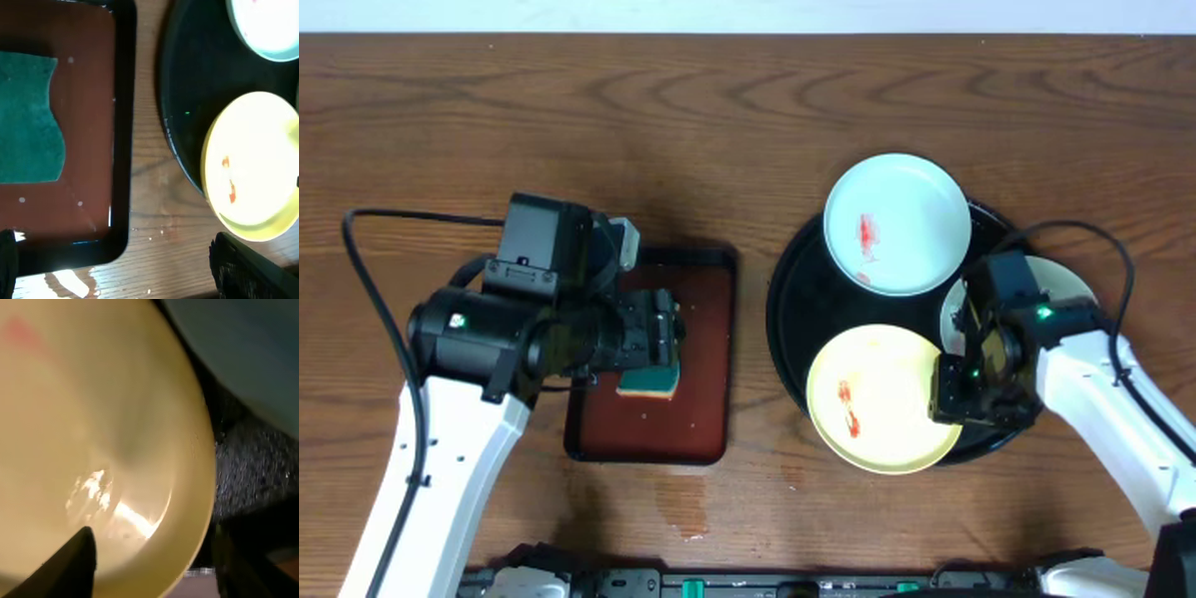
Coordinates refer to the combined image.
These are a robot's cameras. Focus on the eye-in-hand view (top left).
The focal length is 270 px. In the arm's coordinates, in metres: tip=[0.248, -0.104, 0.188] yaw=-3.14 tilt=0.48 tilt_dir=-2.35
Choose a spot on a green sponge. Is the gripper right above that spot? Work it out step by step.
Green sponge: pixel (18, 116)
Where the gripper would land: (50, 164)
Error right in the picture ≈ -0.028 m
Error up in the picture ≈ 0.044 m
Picture right, in the arm's axes = (cos(yaw), sin(yaw)) = (cos(-3.14), sin(-3.14)) = (-1.000, -0.002)
Picture up, in the arm's axes = (-sin(yaw), cos(yaw)) = (0.002, -1.000)
Move = error right · picture right + error up · picture up = -0.028 · (-1.000, -0.002) + 0.044 · (0.002, -1.000) = (0.028, -0.044) m
New position = tip + move = (0.248, -0.104) + (0.028, -0.044) = (0.276, -0.148) m
Distance to move = √(0.028² + (-0.044)²) = 0.052 m
Lined up (within 0.02 m)? 0.052 ≥ 0.02, so no
